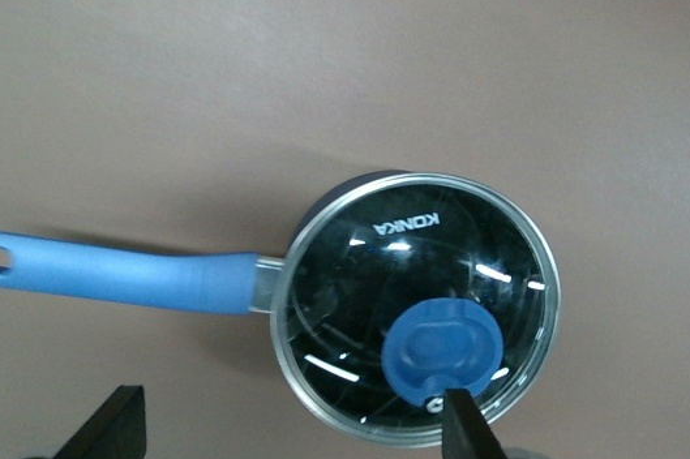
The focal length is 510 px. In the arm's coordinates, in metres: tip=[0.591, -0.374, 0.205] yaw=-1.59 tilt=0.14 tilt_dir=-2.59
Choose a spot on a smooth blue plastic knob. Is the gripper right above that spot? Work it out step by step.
Smooth blue plastic knob: at (444, 344)
Spot straight below the gripper: (292, 275)
Offset right in the image: about 0.071 m
Offset up in the image: about -0.023 m
Image right, in the arm's axes = (cos(yaw), sin(yaw)) = (cos(-1.59), sin(-1.59)) = (-0.019, -1.000)
Image up, in the arm's axes = (-sin(yaw), cos(yaw)) = (1.000, -0.019)
Move = offset right * image right + offset up * image up = 0.071 * (-0.019, -1.000) + (-0.023) * (1.000, -0.019) = (-0.024, -0.071) m
Target = tip + move = (0.591, -0.374) + (-0.024, -0.071) = (0.567, -0.445) m
Length of the move = sqrt((-0.024)^2 + (-0.071)^2) = 0.075 m
Lined up (within 0.02 m)? 0.075 >= 0.02, so no
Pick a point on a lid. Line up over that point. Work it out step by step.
Lid: at (373, 317)
Spot straight below the gripper: (292, 275)
Offset right in the image: about 0.043 m
Offset up in the image: about -0.025 m
Image right, in the arm's axes = (cos(yaw), sin(yaw)) = (cos(-1.59), sin(-1.59)) = (-0.019, -1.000)
Image up, in the arm's axes = (-sin(yaw), cos(yaw)) = (1.000, -0.019)
Move = offset right * image right + offset up * image up = 0.043 * (-0.019, -1.000) + (-0.025) * (1.000, -0.019) = (-0.026, -0.043) m
Target = tip + move = (0.591, -0.374) + (-0.026, -0.043) = (0.565, -0.417) m
Length of the move = sqrt((-0.026)^2 + (-0.043)^2) = 0.050 m
Lined up to begin with (within 0.02 m)? 0.050 >= 0.02, so no
